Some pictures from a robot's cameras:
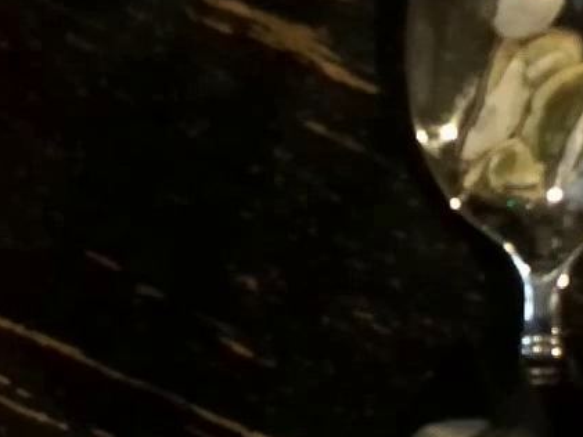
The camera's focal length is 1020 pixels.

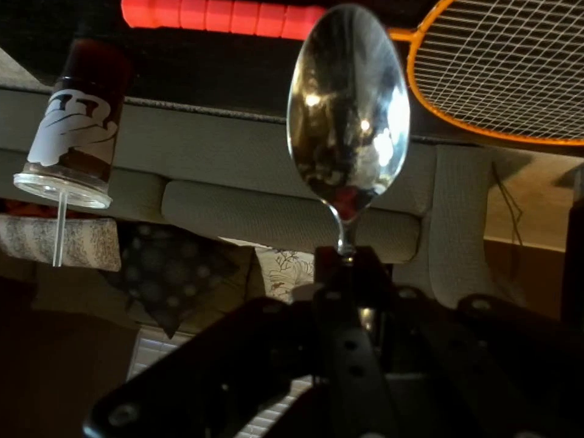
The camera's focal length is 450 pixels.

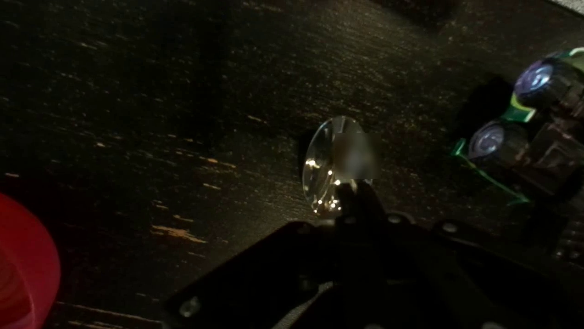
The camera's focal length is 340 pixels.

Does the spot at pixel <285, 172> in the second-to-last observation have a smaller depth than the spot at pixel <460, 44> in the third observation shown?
No.
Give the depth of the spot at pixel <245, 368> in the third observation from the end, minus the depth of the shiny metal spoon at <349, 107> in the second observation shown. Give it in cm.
3.0 cm.
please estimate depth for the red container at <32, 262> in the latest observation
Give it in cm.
17.3 cm.
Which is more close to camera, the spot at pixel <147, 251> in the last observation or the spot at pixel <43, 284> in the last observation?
The spot at pixel <43, 284> in the last observation.
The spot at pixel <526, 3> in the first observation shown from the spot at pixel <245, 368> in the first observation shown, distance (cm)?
7.6 cm.
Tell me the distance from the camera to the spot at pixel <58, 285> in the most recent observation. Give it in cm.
20.1 cm.
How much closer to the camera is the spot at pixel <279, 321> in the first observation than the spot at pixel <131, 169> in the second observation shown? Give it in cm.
111.8 cm.
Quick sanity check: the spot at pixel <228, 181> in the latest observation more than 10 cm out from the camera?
Yes.
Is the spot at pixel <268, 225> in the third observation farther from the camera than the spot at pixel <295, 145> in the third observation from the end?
Yes.
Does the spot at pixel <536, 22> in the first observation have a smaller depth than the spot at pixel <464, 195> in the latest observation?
Yes.
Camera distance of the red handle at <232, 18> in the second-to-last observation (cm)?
32.8 cm.
